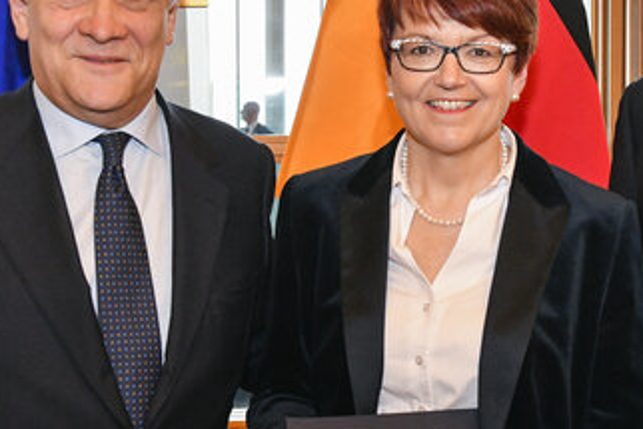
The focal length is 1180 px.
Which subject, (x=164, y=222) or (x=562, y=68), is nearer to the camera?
(x=164, y=222)

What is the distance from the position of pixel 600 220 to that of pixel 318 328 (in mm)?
470

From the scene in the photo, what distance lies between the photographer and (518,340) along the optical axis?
1719 millimetres

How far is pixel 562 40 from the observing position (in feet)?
9.50

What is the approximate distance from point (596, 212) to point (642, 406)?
0.31m

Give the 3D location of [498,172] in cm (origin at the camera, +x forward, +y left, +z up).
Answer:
(187, -28, 7)

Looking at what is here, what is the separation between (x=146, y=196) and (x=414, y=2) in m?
0.54

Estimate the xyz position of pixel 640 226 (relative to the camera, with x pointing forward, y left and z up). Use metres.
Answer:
(1.88, -0.52, -0.02)

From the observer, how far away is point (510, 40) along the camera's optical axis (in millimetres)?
1775

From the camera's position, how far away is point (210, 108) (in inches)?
161

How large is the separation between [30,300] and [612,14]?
247 centimetres

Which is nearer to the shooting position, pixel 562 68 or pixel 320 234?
pixel 320 234

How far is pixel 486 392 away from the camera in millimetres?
1716

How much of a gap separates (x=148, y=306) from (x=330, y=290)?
277 mm

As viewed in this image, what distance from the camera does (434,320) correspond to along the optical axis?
178 centimetres

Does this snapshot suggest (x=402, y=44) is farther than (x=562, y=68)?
No

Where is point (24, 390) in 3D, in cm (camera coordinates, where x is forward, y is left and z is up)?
(178, 43, -26)

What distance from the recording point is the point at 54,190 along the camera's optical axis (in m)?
1.85

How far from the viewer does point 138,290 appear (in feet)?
6.03

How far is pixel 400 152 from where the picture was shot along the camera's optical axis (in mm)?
1954

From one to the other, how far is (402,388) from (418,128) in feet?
1.30
